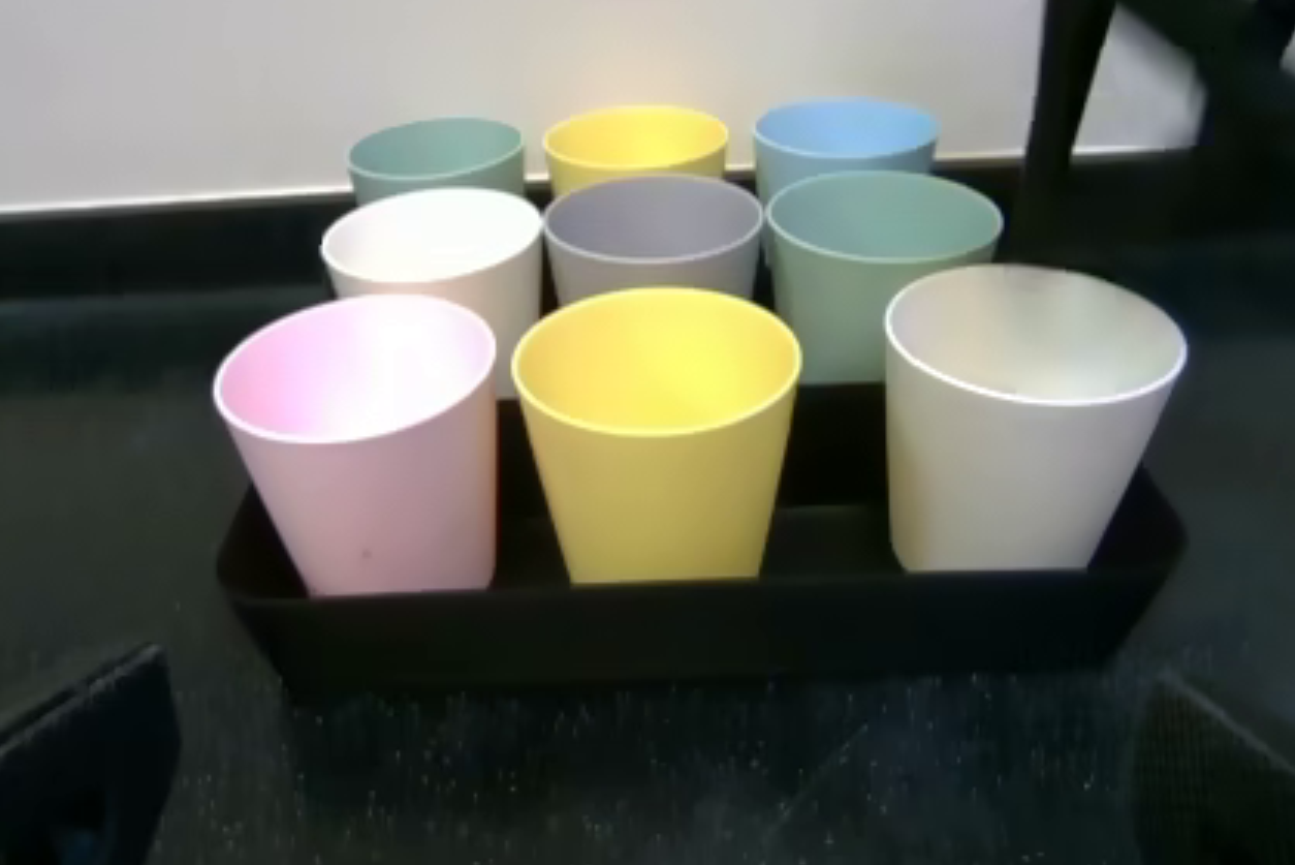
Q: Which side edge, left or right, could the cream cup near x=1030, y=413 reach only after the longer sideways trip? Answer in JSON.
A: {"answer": "left"}
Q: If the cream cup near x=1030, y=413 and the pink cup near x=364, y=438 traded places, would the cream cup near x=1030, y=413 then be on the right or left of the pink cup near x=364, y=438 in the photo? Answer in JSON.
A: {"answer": "left"}
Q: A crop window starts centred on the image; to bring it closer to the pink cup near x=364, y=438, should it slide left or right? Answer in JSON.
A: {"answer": "left"}
